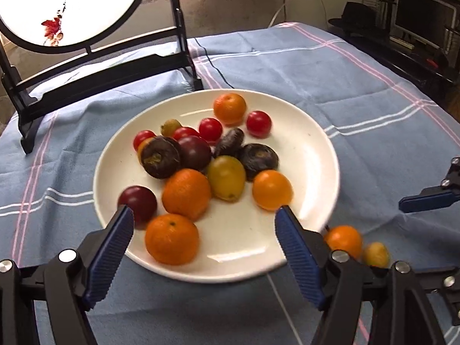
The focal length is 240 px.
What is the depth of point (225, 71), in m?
0.450
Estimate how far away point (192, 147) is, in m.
0.235
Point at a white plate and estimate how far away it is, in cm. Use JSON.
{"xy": [240, 247], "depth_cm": 18.7}
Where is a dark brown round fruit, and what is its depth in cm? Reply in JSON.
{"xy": [195, 148], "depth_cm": 23.5}
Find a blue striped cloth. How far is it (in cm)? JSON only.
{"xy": [167, 337], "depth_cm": 13.8}
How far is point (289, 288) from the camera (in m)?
0.158
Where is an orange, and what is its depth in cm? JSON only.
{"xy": [172, 236], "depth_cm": 16.5}
